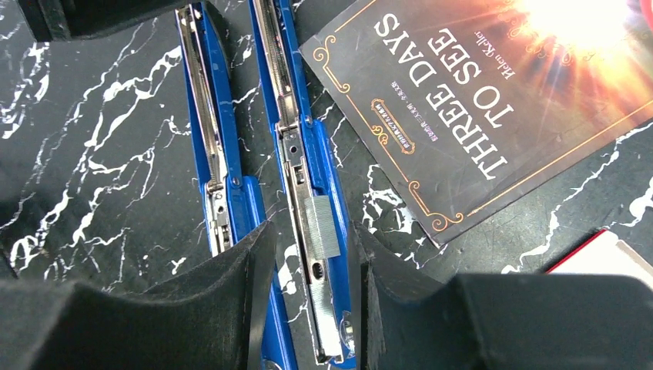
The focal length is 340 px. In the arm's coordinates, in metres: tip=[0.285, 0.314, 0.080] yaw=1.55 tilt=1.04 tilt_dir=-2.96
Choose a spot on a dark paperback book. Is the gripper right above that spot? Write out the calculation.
Dark paperback book: at (483, 89)
Spot straight below the gripper: (334, 229)
Error right in the image ≈ 0.082 m
Error up in the image ≈ 0.075 m
Image right, in the arm's axes = (cos(yaw), sin(yaw)) = (cos(1.55), sin(1.55)) = (0.021, 1.000)
Image up, in the arm's axes = (-sin(yaw), cos(yaw)) = (-1.000, 0.021)
Move = error right × image right + error up × image up = 0.082 × (0.021, 1.000) + 0.075 × (-1.000, 0.021) = (-0.073, 0.084) m
Goal = tip + move = (0.285, 0.314) + (-0.073, 0.084) = (0.212, 0.398) m
Distance to move = √((-0.073)² + 0.084²) = 0.111 m
Lined up (within 0.02 m)? 0.111 ≥ 0.02, so no
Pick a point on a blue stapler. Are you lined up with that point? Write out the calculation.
Blue stapler: at (306, 169)
Spot straight below the gripper: (334, 229)
Error right in the image ≈ -0.014 m
Error up in the image ≈ 0.034 m
Image right, in the arm's axes = (cos(yaw), sin(yaw)) = (cos(1.55), sin(1.55)) = (0.021, 1.000)
Image up, in the arm's axes = (-sin(yaw), cos(yaw)) = (-1.000, 0.021)
Move = error right × image right + error up × image up = -0.014 × (0.021, 1.000) + 0.034 × (-1.000, 0.021) = (-0.034, -0.013) m
Goal = tip + move = (0.285, 0.314) + (-0.034, -0.013) = (0.251, 0.301) m
Distance to move = √((-0.034)² + (-0.013)²) = 0.036 m
Lined up (within 0.02 m)? 0.036 ≥ 0.02, so no
